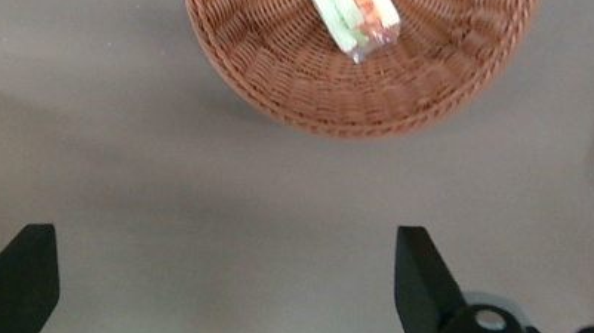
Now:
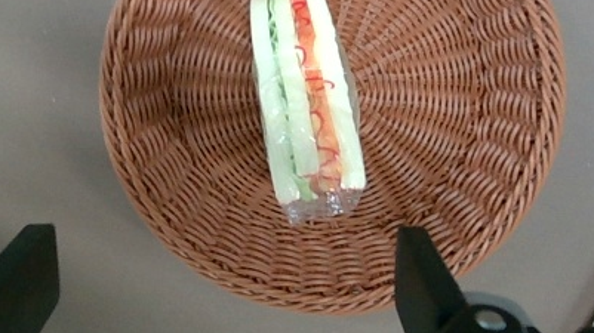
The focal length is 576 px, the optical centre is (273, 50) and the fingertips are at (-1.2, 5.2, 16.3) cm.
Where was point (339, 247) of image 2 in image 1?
[409, 82]
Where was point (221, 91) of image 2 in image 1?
out of view
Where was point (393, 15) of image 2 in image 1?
out of view
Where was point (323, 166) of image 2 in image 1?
[366, 16]
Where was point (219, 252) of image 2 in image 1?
[321, 113]
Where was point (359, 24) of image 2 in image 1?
out of view
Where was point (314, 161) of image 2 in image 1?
[358, 16]
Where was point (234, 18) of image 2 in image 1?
out of view
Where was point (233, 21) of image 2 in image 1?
out of view
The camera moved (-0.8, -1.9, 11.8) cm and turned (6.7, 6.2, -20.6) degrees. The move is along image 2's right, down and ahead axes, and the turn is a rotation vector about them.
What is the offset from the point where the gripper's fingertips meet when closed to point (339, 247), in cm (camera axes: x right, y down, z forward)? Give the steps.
In image 1: (409, 82)
Lens distortion: small
With the camera's turn undone = (409, 82) rotated by (-6.7, -6.2, 20.6) degrees = (316, 183)
Shift in y = 183 - 247 = -64 px
Pixels from centre = 183 - 50 = 133 px
Depth = (focal length * move down - pixels from centre * move ahead) / shift = (576 * (-1.9) - 133 * 11.8) / (-64) = (-1094.4 - 1569.4) / (-64) = -2663.8 / (-64) = 41.6 cm
Right of the camera = (x - centre x) * depth / focal length = (339 - 273) * 41.6 / 576 = 4.8 cm
Down from the camera = (y - centre y) * depth / focal length = (247 - 50) * 41.6 / 576 = 14.2 cm
Offset = (right, down, depth) - fingertips = (4.8, 14.2, 41.6) - (-1.2, 5.2, 16.3) = (6.0, 9.0, 25.3) cm
Between the fingers? no
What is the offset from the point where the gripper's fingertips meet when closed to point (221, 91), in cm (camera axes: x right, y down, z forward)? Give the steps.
In image 1: out of view, so can't triangulate
Estimated depth: about 40.6 cm
Right of the camera = (x - centre x) * depth / focal length = (221 - 273) * 40.6 / 576 = -3.7 cm
Down from the camera = (y - centre y) * depth / focal length = (91 - 50) * 40.6 / 576 = 2.9 cm
Offset = (right, down, depth) - fingertips = (-3.7, 2.9, 40.6) - (-1.2, 5.2, 16.3) = (-2.5, -2.3, 24.3) cm
Between the fingers? no
